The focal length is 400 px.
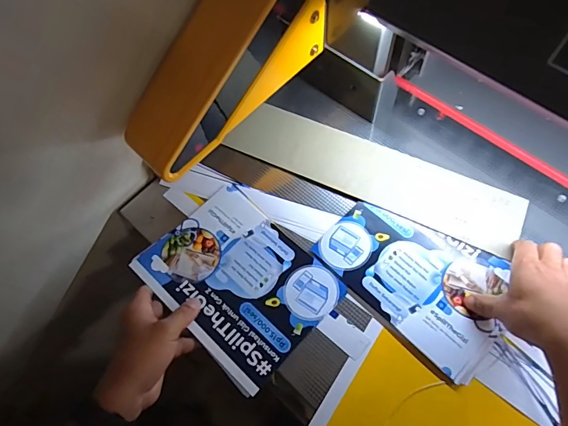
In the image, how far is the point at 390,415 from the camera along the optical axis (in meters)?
0.42

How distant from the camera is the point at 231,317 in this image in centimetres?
47.0

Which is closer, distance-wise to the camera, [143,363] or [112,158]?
[143,363]

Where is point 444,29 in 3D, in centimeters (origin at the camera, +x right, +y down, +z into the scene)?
(20.3, -23.1, 50.9)

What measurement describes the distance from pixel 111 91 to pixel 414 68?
17.20 inches

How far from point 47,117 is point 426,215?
17.65 inches

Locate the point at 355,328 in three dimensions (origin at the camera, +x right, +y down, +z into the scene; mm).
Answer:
(82, 132, 459)

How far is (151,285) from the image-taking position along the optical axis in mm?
476

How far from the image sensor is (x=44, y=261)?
0.51 meters

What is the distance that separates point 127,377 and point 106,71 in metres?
0.32

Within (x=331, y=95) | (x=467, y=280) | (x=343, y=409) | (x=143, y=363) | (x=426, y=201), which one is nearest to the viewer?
(x=143, y=363)

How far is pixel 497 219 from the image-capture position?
502 millimetres

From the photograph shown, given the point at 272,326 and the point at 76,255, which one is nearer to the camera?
the point at 272,326

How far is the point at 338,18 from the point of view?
1.711 ft

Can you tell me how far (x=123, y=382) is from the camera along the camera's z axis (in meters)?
0.36

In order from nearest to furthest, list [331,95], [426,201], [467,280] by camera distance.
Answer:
[467,280]
[426,201]
[331,95]

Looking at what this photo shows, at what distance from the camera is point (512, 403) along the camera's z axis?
16.43 inches

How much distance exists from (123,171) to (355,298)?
0.34 m

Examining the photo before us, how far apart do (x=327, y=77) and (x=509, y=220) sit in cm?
31.1

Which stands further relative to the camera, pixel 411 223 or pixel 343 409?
pixel 411 223

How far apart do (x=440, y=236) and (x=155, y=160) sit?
0.35 metres

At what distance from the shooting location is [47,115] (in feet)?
1.37

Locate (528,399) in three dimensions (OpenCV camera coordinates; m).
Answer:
(0.252, 0.193, 0.416)
